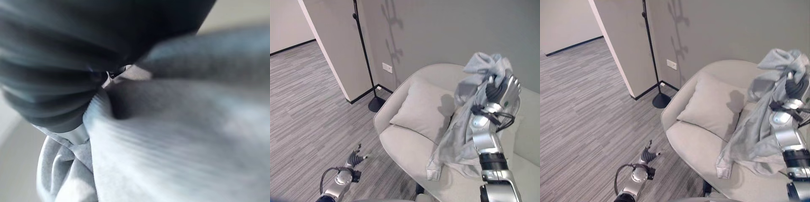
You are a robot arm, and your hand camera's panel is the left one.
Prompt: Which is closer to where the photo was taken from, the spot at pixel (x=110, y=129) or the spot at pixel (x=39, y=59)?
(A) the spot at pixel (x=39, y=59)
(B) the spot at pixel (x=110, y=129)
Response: A

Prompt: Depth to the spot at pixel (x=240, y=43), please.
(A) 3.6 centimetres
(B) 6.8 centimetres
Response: B

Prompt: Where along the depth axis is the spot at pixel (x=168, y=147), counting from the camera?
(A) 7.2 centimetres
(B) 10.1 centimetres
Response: A

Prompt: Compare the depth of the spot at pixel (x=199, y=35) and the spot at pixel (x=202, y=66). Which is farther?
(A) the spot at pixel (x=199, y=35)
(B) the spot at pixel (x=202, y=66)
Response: B

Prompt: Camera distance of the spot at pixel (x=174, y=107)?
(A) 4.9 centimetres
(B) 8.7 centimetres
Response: B

